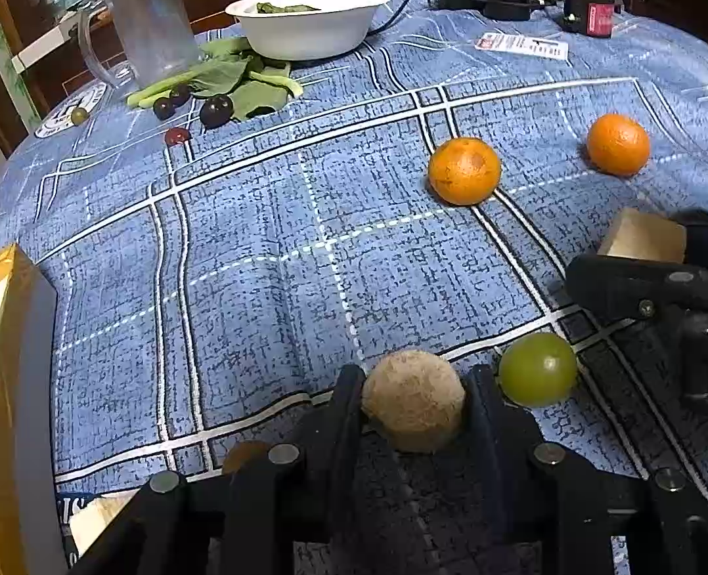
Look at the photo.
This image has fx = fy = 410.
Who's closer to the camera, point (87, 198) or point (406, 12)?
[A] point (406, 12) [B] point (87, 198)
[B]
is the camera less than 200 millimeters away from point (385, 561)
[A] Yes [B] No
[A]
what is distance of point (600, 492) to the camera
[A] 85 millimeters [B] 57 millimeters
[B]
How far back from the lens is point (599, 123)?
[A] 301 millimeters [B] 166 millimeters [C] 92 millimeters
[B]
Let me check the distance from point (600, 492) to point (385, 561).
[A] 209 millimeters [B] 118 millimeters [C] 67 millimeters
[C]
